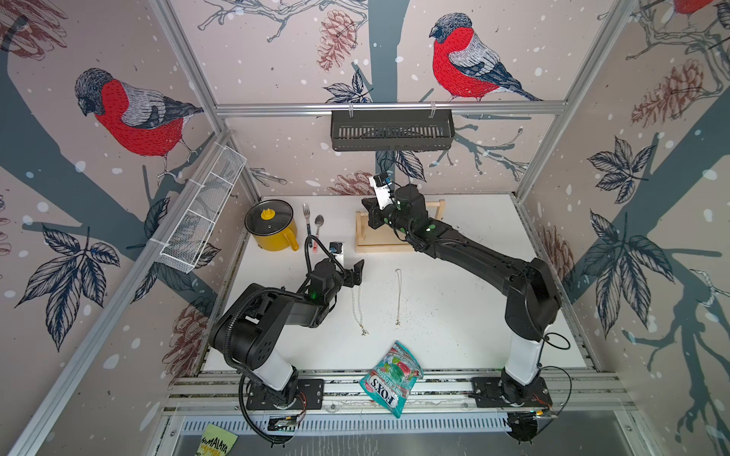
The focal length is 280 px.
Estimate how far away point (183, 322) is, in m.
0.816
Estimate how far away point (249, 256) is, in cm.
103.8
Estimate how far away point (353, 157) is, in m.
1.128
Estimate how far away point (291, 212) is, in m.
1.015
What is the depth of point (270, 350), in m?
0.489
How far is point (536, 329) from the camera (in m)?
0.477
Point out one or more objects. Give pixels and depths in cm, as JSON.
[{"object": "yellow pot with glass lid", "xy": [273, 224], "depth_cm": 97.6}, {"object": "green Foxs candy bag", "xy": [400, 363], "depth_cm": 76.2}, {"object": "white wire mesh shelf", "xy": [182, 252], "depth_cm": 73.3}]
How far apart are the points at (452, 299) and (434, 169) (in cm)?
54.3
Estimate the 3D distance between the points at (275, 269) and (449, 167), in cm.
80.6
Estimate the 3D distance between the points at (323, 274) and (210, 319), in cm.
51.6
